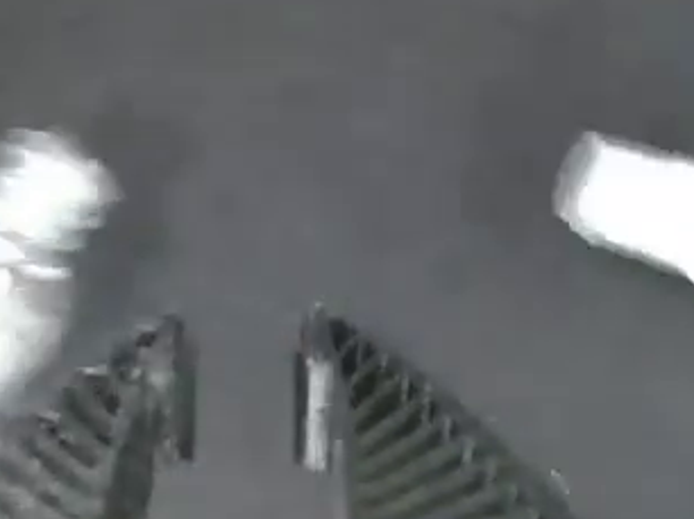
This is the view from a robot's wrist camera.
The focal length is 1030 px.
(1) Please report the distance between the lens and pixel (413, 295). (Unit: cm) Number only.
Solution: 20.6
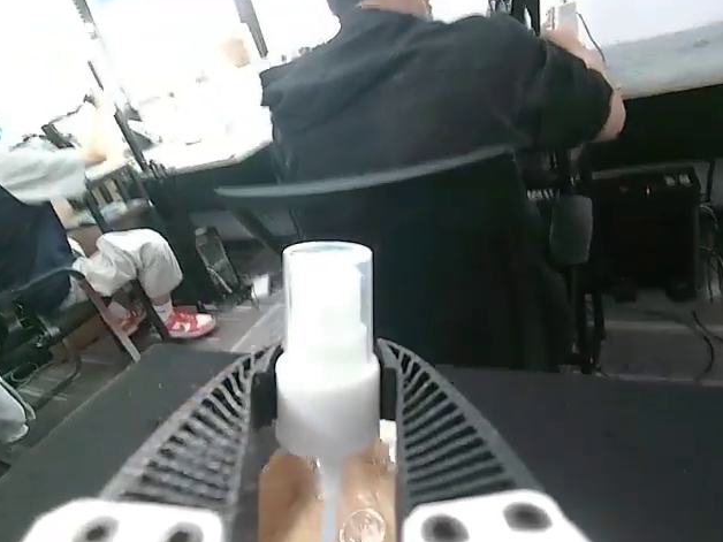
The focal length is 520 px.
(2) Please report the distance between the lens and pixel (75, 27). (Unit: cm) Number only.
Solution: 238.1
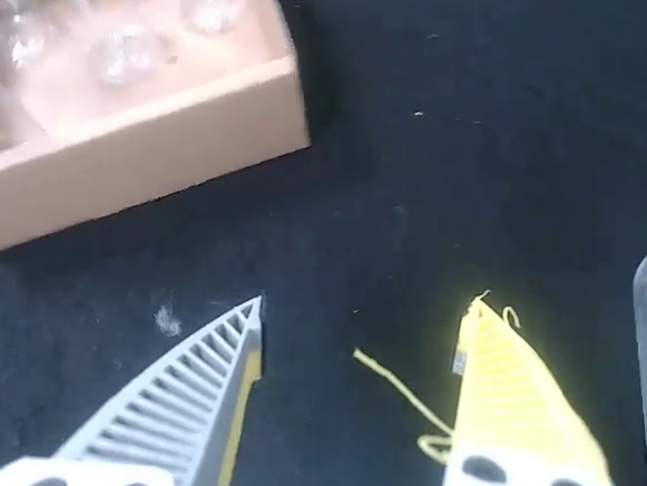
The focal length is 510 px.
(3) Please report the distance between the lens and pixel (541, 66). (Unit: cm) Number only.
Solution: 24.4
